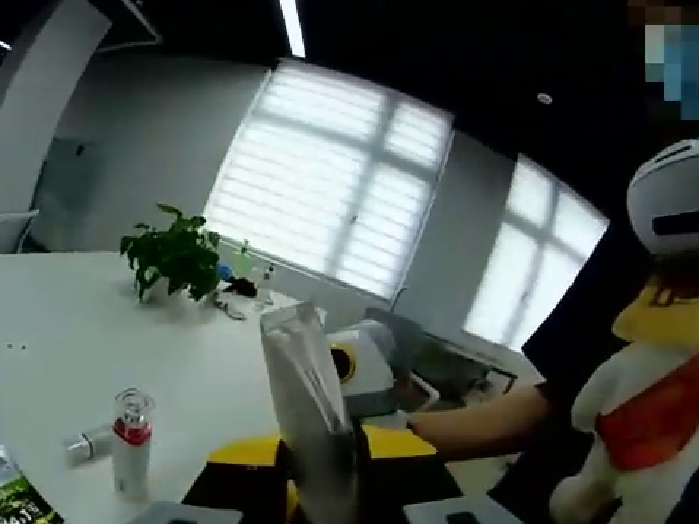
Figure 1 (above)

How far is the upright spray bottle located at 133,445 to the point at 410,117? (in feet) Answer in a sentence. Measured in 3D, the distance from the upright spray bottle located at 133,445 to the point at 410,117 is 9.5 feet.
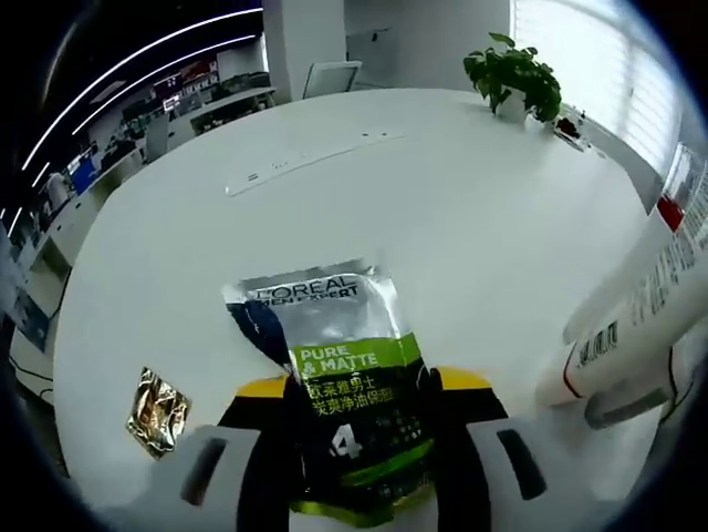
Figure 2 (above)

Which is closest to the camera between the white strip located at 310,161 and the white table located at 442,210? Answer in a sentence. Of the white strip located at 310,161 and the white table located at 442,210, the lower depth value goes to the white table.
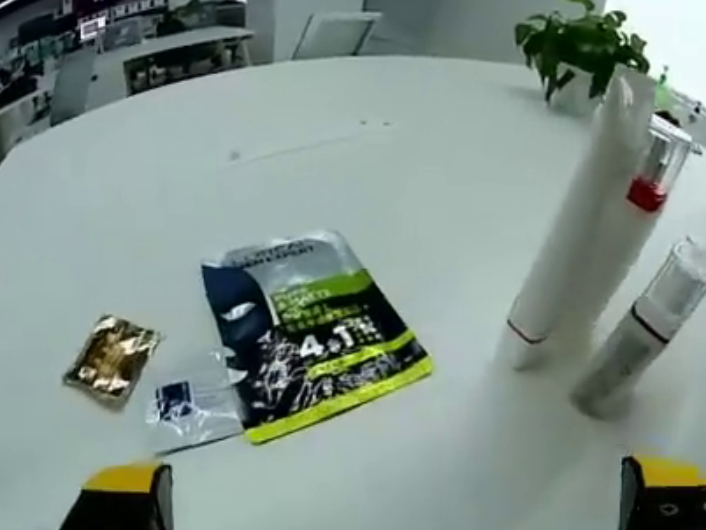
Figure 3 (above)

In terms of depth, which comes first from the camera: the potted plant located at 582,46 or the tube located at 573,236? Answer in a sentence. The potted plant located at 582,46 and the tube located at 573,236 differ in depth, and the closer of them is the tube.
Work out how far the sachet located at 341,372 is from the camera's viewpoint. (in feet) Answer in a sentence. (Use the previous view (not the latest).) Relative to the camera, the sachet located at 341,372 sits at a depth of 0.3 feet.
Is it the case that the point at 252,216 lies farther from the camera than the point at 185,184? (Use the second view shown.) no
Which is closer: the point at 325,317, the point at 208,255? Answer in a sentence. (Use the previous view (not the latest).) Of the point at 325,317 and the point at 208,255, the lower depth value goes to the point at 325,317.
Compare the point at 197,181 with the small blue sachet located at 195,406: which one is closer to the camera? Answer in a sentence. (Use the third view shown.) Checking the point at 197,181 against the small blue sachet located at 195,406, the one with less depth is the small blue sachet located at 195,406.
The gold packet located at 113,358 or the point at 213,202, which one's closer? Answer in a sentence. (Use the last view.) Measured from the camera, the closer of the point at 213,202 and the gold packet located at 113,358 is the gold packet located at 113,358.
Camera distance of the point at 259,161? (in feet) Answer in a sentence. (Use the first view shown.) Seen from the camera, the point at 259,161 lies at a depth of 8.1 feet.
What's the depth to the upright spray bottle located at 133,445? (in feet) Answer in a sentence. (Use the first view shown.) The distance between the lens and the upright spray bottle located at 133,445 is 0.7 feet.
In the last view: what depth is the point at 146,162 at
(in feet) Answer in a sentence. The estimated depth of the point at 146,162 from the camera is 1.4 feet.
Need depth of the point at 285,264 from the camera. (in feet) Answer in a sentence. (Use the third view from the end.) From the lens, the point at 285,264 is about 8.1 feet away.
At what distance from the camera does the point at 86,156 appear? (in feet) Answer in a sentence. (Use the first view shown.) From where the picture was taken, the point at 86,156 is about 7.3 feet away.
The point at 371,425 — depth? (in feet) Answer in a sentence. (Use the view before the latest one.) The z-distance from the camera to the point at 371,425 is 0.3 feet.
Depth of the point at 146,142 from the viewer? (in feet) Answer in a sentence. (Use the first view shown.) From the lens, the point at 146,142 is about 7.6 feet away.
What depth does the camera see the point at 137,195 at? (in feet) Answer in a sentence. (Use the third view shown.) The point at 137,195 lies at roughly 1.2 feet from the camera.
